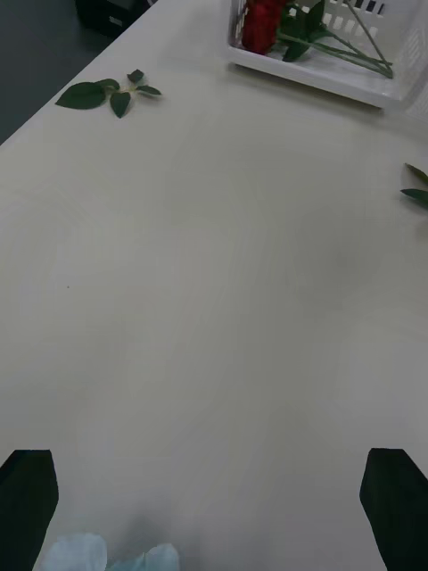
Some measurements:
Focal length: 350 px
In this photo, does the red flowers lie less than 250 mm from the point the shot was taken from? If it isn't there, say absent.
No.
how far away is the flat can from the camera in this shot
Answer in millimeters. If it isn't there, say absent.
absent
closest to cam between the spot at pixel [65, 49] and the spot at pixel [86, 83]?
spot at pixel [86, 83]
